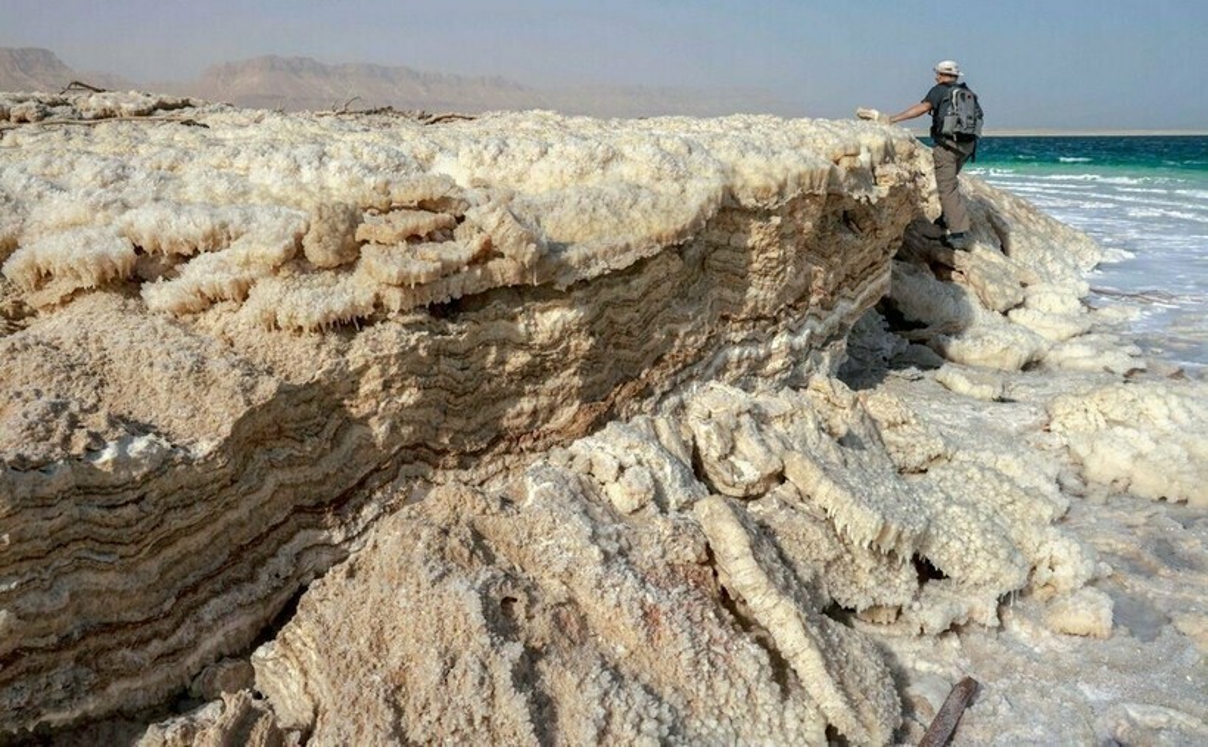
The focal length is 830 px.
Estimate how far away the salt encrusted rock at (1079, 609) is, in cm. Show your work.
Edge pixels: (1044, 614), (1113, 614)
Real size ≈ 29.8 cm
Size in pixels = 1113 - 1044 = 69 px
Depth = focal length × real size / size in pixels = 830 × 29.8 / 69 = 358.5 cm
